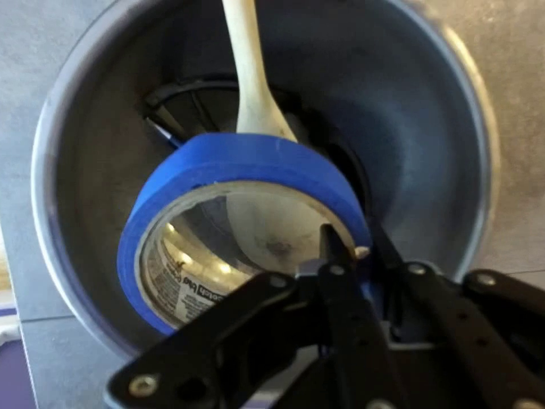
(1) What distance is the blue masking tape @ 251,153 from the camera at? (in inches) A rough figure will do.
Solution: 6
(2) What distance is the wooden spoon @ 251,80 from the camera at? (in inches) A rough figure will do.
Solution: 6
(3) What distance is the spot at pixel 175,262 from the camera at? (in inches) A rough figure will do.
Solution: 7
